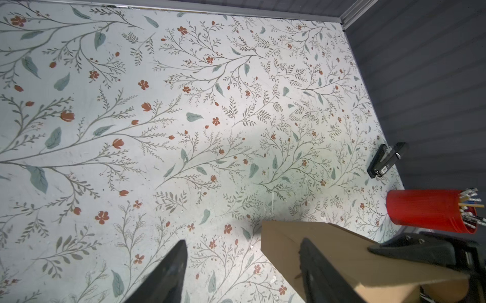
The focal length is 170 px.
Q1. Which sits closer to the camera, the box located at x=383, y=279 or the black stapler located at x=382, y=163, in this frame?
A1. I'd say the box.

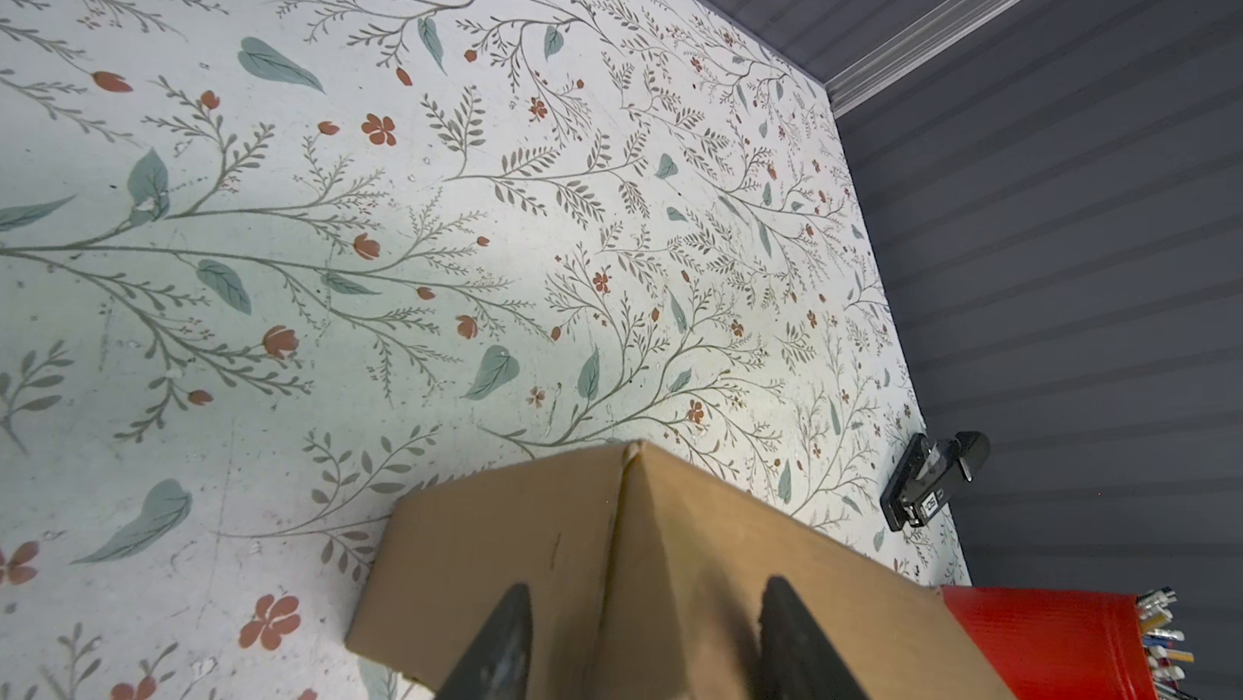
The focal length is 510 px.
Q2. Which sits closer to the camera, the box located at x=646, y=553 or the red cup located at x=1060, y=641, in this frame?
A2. I'd say the box.

